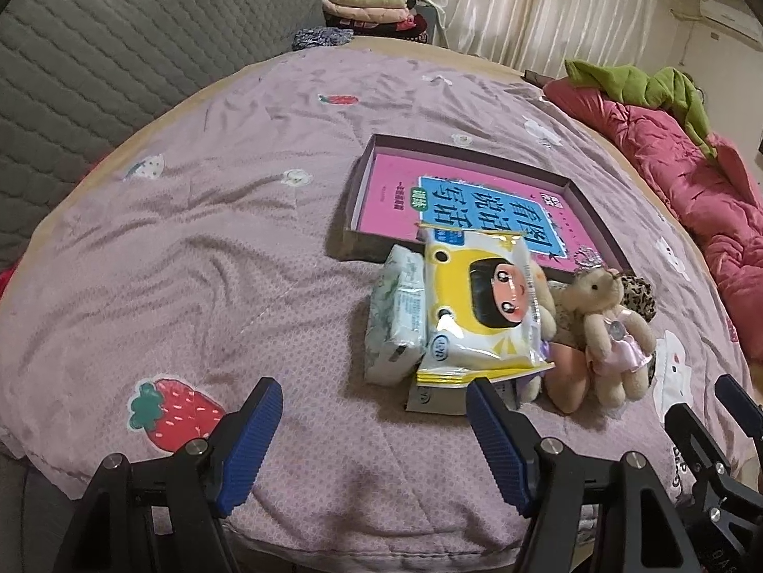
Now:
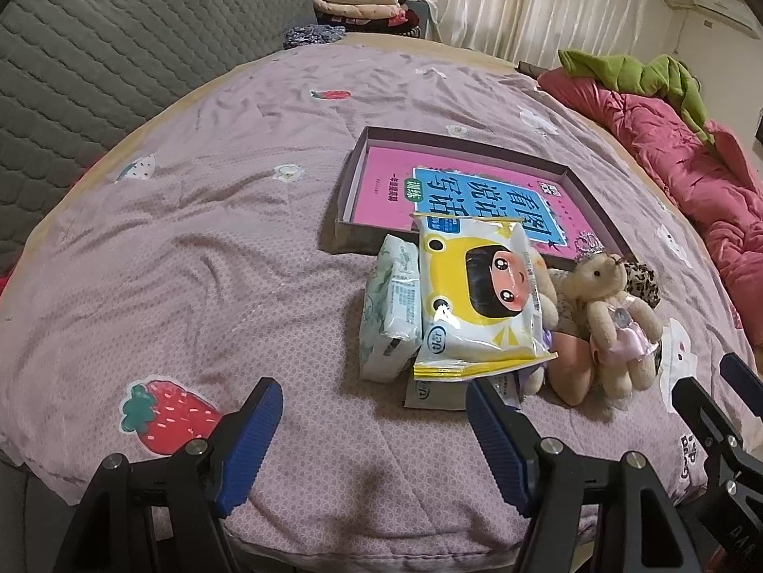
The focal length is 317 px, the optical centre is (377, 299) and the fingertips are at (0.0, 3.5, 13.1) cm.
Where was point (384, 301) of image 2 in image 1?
[391, 309]
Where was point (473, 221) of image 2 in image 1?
[477, 234]
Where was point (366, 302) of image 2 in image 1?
[372, 309]
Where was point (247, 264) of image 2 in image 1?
[256, 268]
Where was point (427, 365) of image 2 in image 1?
[430, 371]
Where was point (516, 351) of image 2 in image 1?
[515, 361]
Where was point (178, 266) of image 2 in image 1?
[187, 267]
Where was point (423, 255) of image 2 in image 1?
[429, 265]
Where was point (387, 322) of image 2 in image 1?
[393, 330]
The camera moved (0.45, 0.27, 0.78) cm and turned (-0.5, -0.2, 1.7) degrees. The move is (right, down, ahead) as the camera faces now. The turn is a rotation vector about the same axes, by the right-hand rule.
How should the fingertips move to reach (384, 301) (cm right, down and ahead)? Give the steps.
Match in image 1: (391, 309)
Lens distortion: small
Corrected for the turn = (391, 309) rotated by (0.5, 0.2, -1.7) degrees = (392, 306)
Disparity in x = 392 − 384 = 8 px, too small to triangulate
Depth by eye ≈ 17.0 cm
Right of the camera = (x − centre x) × depth ÷ focal length = (384 − 377) × 17.0 ÷ 317 = 0.4 cm
Down from the camera = (y − centre y) × depth ÷ focal length = (301 − 299) × 17.0 ÷ 317 = 0.1 cm
Offset = (right, down, depth) − fingertips = (0.4, 0.1, 17.0) − (0.0, 3.5, 13.1) = (0.4, -3.4, 3.9) cm
Between the fingers? no
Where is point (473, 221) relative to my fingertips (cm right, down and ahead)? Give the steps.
Match in image 1: (477, 234)
Lens distortion: small
Corrected for the turn = (477, 234) rotated by (0.5, 0.2, -1.7) degrees = (476, 228)
Disparity in y = 228 − 221 = 7 px, too small to triangulate
Depth by eye ≈ 20.2 cm
Right of the camera ≈ 6.5 cm
Down from the camera ≈ -5.2 cm
Offset = (right, down, depth) − fingertips = (6.5, -5.2, 20.2) − (0.0, 3.5, 13.1) = (6.5, -8.7, 7.1) cm
Between the fingers? no
